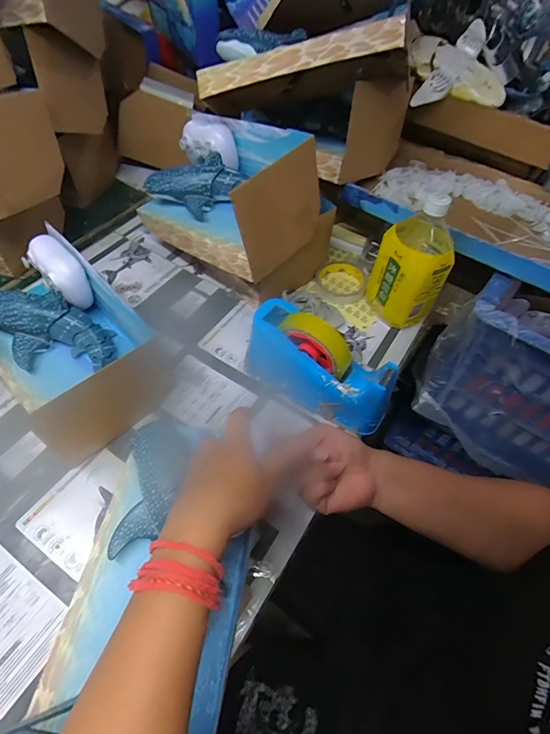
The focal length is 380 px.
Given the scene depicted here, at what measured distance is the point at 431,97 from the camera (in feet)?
1.955

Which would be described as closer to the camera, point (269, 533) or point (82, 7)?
point (269, 533)

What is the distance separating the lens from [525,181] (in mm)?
613

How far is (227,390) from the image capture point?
52.8 centimetres

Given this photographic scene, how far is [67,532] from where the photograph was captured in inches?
16.30

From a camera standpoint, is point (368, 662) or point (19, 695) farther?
point (368, 662)

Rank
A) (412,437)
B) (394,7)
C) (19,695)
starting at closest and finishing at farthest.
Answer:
1. (19,695)
2. (394,7)
3. (412,437)

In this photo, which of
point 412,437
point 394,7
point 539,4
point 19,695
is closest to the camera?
point 19,695

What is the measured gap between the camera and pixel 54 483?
0.445 metres

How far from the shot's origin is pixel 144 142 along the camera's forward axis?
30.75 inches

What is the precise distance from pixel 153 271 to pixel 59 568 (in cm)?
46.1

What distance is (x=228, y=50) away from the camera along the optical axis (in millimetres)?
533

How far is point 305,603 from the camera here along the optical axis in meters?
0.598

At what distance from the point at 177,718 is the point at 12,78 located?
2.427 feet

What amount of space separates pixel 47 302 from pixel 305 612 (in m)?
0.600

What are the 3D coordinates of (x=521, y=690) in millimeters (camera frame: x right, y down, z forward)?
(329, 432, 503)

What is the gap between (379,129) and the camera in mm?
572

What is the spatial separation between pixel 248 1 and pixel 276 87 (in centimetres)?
34.5

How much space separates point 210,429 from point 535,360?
1.472 ft

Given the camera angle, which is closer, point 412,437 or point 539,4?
point 539,4

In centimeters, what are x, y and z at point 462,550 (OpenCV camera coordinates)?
(18.9, 18.5, 37.9)

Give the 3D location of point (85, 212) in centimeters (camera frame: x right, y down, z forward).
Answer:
(-37.6, -30.6, 74.6)

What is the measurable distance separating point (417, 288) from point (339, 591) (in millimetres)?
484
